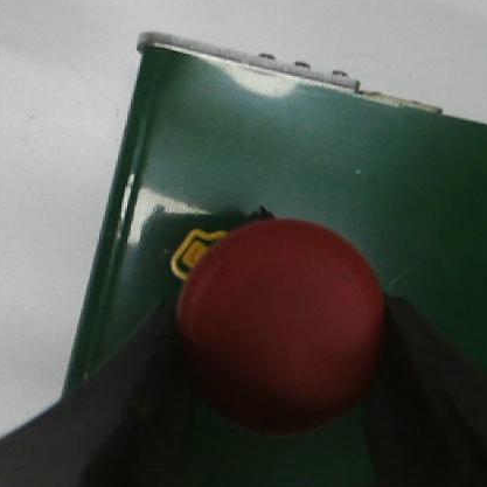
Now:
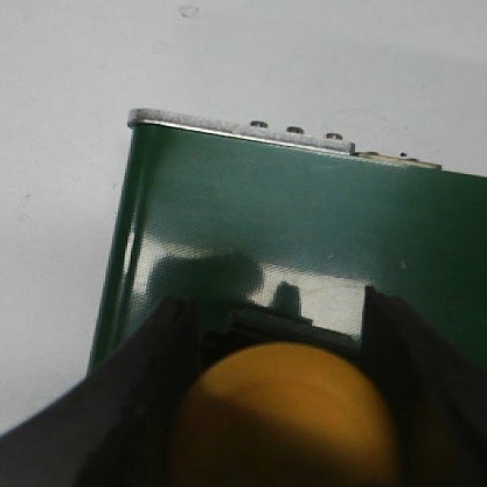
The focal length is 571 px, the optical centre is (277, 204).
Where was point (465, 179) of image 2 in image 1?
[464, 125]
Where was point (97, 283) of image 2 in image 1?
[98, 207]
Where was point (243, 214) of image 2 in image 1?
[247, 145]
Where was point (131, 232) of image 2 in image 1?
[137, 156]
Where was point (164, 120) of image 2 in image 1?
[174, 45]
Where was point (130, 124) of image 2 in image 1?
[139, 47]
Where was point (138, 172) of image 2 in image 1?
[146, 97]
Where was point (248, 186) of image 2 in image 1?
[253, 118]
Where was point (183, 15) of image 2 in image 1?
out of view
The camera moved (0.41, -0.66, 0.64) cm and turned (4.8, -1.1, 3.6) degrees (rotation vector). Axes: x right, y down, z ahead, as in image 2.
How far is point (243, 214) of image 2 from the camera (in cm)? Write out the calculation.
Match in image 1: (247, 145)
Lens distortion: small
Corrected for the turn = (247, 145) rotated by (-4.8, 1.1, -3.6) degrees = (256, 195)
Disparity in y = 195 − 214 = -19 px
Pixels from centre = 195 − 204 = -9 px
Depth = (focal length × move down − pixels from centre × move ahead) ÷ disparity = (571 × (-0.66) − (-9) × 0.64) ÷ (-19) = (-376.86 − (-5.76)) ÷ (-19) = -371.1 ÷ (-19) = 19.5 cm
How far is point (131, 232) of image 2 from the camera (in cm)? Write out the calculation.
Match in image 1: (137, 156)
Lens distortion: small
Corrected for the turn = (137, 156) rotated by (-4.8, 1.1, -3.6) degrees = (148, 212)
Disparity in y = 212 − 232 = -20 px
Pixels from centre = 212 − 204 = 8 px
Depth = (focal length × move down − pixels from centre × move ahead) ÷ disparity = (571 × (-0.66) − 8 × 0.64) ÷ (-20) = (-376.86 − 5.12) ÷ (-20) = -381.98 ÷ (-20) = 19.1 cm
